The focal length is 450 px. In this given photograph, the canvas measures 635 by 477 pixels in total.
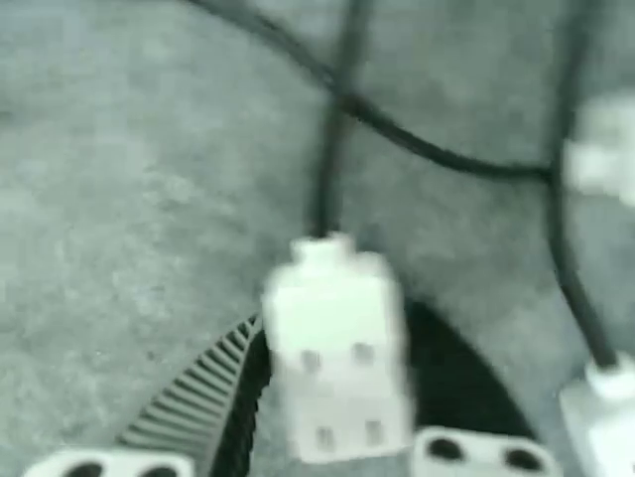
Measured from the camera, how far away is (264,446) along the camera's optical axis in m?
0.14

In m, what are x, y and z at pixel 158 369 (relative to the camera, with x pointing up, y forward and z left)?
(-0.041, 0.138, 0.046)

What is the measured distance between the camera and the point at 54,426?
6.03 inches

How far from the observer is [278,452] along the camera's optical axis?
0.14m

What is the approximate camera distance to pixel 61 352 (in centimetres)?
14.0

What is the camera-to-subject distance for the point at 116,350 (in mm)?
137

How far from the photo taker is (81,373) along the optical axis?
0.467 feet

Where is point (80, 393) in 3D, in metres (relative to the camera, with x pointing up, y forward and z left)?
(-0.051, 0.146, 0.073)

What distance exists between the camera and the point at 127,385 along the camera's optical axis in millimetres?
142

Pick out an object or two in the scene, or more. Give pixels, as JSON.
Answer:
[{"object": "socket", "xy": [341, 383]}]

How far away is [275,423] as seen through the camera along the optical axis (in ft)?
0.44
